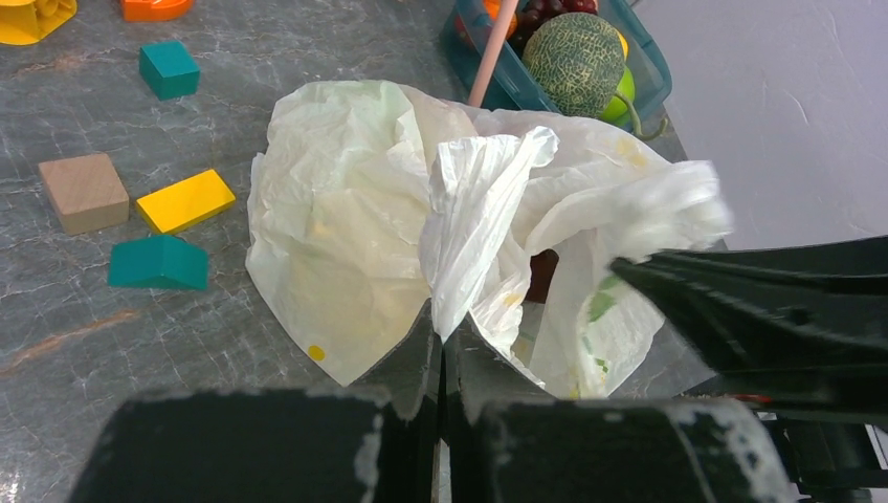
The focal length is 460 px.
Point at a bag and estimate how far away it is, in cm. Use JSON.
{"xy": [417, 188], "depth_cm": 26.9}
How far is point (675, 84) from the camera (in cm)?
83.7
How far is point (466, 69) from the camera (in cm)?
49.5
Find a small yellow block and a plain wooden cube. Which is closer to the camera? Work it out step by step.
Small yellow block: at (177, 206), depth ≈ 27.6 cm
Plain wooden cube: at (82, 180), depth ≈ 23.7 cm
Comparison: 23.7 < 27.6
Closer to the camera: plain wooden cube
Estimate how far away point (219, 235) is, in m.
0.296
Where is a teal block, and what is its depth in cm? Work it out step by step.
Location: (155, 262)
Edge pixels: (157, 287), (159, 235)
Size in pixels = sqrt((159 - 157)^2 + (287 - 235)^2) = 52 px
True size ≈ 3.0 cm
Distance = focal length * true size / size in pixels = 460 * 3.0 / 52 = 26.5 cm
